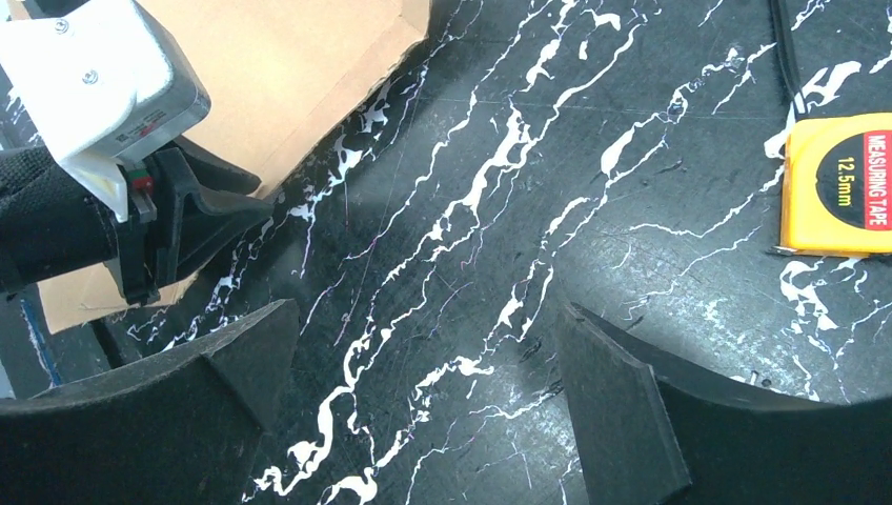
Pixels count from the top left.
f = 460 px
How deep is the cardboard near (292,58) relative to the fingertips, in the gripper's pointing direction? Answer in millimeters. Approx. 265 millimeters.
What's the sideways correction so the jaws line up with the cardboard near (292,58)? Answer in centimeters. My estimate is 10.9 centimeters to the left.
